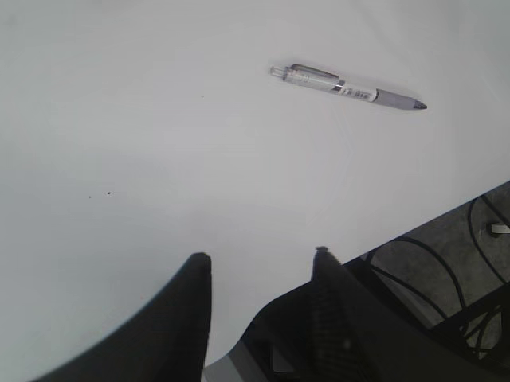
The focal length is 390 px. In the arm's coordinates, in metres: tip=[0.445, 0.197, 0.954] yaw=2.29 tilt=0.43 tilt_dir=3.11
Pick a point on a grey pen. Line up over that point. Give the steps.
Grey pen: at (348, 88)
Spot straight below the gripper: (186, 204)
Error right in the image ≈ 0.135 m
Error up in the image ≈ 0.095 m
Image right, in the arm's axes = (cos(yaw), sin(yaw)) = (cos(2.29), sin(2.29)) = (-0.659, 0.752)
Image up, in the arm's axes = (-sin(yaw), cos(yaw)) = (-0.752, -0.659)
Move = error right · image right + error up · image up = 0.135 · (-0.659, 0.752) + 0.095 · (-0.752, -0.659) = (-0.160, 0.039) m
New position = tip + move = (0.445, 0.197) + (-0.160, 0.039) = (0.285, 0.236) m
Distance to move = √((-0.160)² + 0.039²) = 0.165 m
Lined up before moving (within 0.02 m)? 0.165 ≥ 0.02, so no
